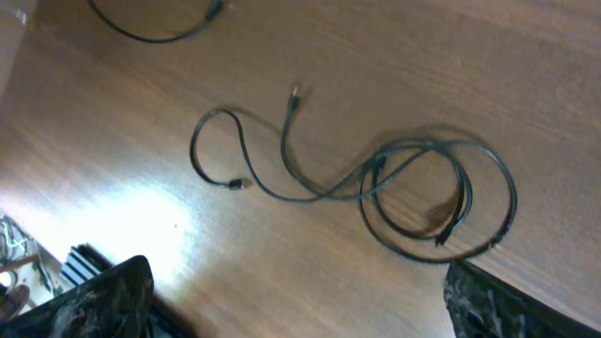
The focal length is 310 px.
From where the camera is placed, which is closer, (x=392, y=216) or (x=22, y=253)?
(x=392, y=216)

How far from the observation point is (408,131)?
0.398 metres

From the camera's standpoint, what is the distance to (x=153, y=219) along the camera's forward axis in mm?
515

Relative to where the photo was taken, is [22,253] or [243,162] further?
[22,253]

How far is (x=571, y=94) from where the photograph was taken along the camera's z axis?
0.346 metres

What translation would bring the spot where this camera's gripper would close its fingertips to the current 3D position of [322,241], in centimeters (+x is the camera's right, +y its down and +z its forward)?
(3.5, 6.9, 33.2)

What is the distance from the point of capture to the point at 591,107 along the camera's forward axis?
34.0cm

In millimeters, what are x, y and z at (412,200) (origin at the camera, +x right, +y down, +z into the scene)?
(148, 42, 393)

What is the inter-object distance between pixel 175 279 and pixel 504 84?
55.1cm

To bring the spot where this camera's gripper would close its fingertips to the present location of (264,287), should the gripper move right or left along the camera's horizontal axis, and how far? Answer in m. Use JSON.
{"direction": "left", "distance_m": 0.049}

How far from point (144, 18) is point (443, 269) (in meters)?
0.624

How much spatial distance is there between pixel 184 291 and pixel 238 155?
0.786ft

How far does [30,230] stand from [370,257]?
667 millimetres

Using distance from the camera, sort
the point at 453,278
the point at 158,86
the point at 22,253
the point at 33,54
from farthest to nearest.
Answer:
the point at 22,253, the point at 33,54, the point at 158,86, the point at 453,278

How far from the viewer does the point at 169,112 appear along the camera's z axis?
1.683 ft

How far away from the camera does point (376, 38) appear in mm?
415

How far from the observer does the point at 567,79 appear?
1.140 ft

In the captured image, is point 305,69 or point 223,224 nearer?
point 305,69

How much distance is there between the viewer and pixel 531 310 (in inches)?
2.46

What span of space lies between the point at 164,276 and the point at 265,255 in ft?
0.617

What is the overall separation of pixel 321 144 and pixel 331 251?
0.492ft

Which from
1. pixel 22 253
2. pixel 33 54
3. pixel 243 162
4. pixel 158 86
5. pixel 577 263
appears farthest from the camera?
pixel 22 253

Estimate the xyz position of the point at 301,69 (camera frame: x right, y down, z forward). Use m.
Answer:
(0.006, -0.144, 0.446)

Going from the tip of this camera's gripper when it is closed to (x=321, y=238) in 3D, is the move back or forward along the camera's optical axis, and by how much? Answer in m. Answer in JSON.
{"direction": "forward", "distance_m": 0.333}

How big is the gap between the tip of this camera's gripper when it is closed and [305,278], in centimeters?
35.9

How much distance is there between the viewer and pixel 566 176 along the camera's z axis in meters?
0.344

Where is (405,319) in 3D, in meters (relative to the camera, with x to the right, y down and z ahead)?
(0.138, 0.196, 0.390)
